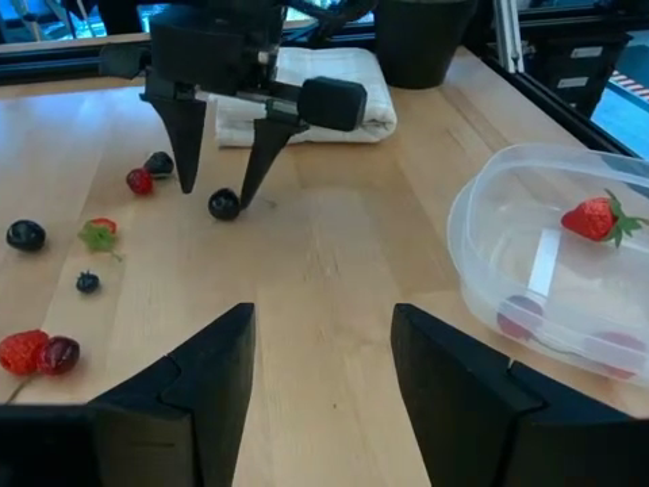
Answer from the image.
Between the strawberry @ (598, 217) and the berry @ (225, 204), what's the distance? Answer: 26.5 cm
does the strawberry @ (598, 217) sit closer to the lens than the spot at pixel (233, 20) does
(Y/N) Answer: N
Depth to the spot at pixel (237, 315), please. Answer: 9.7 cm
